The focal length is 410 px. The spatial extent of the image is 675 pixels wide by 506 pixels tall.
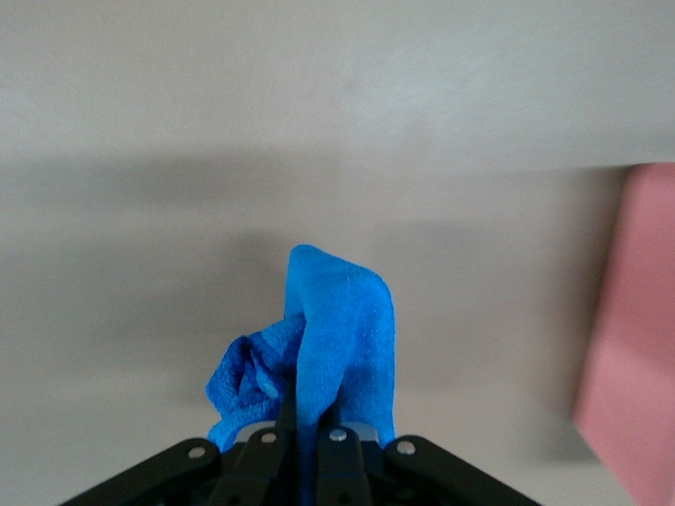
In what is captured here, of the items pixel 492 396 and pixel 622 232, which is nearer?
pixel 622 232

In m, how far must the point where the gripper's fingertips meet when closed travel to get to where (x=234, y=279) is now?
0.128

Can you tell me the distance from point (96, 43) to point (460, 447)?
37.0 centimetres

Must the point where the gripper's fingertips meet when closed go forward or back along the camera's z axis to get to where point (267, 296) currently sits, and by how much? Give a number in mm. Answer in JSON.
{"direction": "forward", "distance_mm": 110}

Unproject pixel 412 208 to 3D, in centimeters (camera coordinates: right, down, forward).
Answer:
(4.7, -3.0, 26.4)

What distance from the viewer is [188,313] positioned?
0.273 metres

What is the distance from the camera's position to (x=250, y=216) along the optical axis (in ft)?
0.844

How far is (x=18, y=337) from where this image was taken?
10.58 inches

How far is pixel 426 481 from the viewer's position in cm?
9.7

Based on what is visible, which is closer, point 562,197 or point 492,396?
point 562,197

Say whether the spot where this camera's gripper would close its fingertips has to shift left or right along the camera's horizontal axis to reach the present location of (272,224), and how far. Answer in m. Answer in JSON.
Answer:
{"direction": "left", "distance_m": 0.032}

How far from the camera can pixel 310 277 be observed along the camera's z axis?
0.154m

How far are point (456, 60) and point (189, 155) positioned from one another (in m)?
0.168

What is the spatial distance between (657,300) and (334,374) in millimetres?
228

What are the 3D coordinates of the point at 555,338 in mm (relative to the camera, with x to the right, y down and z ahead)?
(160, 63, 302)

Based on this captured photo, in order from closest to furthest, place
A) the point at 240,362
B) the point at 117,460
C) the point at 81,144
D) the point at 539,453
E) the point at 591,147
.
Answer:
the point at 240,362
the point at 81,144
the point at 591,147
the point at 117,460
the point at 539,453

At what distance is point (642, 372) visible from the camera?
0.257 metres

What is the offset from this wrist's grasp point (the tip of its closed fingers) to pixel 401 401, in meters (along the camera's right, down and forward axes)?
(0.057, 0.051, 0.144)

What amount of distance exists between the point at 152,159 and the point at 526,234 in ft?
0.803

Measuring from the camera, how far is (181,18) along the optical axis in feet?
0.729

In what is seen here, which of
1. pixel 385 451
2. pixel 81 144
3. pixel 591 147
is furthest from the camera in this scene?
pixel 591 147

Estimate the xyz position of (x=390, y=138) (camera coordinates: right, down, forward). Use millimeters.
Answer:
(31, -71, 250)

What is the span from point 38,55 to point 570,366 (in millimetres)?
403

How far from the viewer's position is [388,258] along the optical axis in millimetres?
273

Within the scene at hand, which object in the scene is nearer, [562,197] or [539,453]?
[562,197]

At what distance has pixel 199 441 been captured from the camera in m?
0.112

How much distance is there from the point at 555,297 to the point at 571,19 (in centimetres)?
17.9
